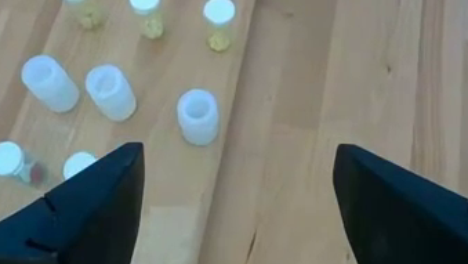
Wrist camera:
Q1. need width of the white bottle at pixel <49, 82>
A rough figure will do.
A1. My estimate is 3 centimetres.

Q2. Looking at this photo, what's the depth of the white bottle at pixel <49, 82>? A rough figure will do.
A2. It's about 37 centimetres away.

